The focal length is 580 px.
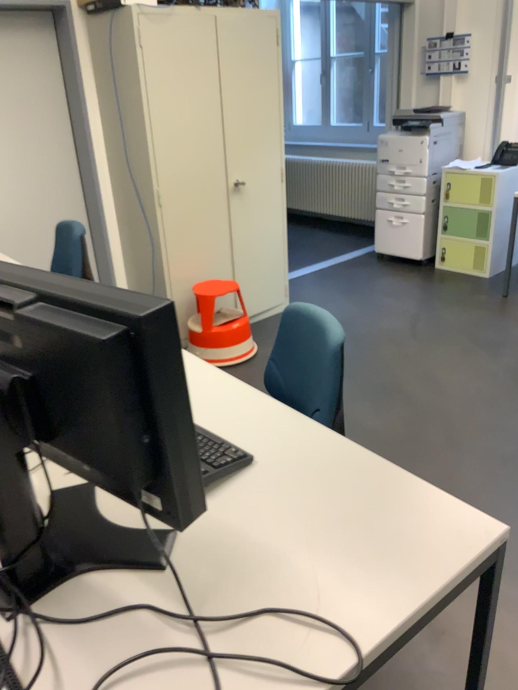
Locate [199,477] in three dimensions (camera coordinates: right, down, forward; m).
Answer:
(-0.09, 0.22, 0.92)

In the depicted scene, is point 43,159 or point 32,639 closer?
point 32,639

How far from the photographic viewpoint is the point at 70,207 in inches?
145

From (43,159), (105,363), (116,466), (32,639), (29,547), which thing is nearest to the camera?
(105,363)

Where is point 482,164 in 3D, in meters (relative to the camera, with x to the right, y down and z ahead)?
(1.72, -1.33, 4.45)

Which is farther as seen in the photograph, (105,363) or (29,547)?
(29,547)

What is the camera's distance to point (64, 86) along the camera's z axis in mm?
3389

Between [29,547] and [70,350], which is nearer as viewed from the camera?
[70,350]

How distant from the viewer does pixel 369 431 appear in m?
2.67

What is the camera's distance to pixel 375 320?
386cm

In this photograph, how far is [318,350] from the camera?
163 cm

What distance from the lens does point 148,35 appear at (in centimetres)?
296

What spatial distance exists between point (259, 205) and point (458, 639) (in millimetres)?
2783

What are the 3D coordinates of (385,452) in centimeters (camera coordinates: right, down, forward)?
(55, 50, 251)

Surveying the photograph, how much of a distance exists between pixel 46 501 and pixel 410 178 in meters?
4.21

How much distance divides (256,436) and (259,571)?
412 mm

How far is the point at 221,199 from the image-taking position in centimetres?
354

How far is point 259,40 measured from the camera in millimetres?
3418

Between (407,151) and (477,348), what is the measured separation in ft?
6.65

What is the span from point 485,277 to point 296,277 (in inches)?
57.7

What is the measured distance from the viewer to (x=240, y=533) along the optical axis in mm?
1080

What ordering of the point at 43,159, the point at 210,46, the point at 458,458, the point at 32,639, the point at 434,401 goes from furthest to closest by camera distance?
the point at 43,159 → the point at 210,46 → the point at 434,401 → the point at 458,458 → the point at 32,639

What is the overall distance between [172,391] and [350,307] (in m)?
3.40
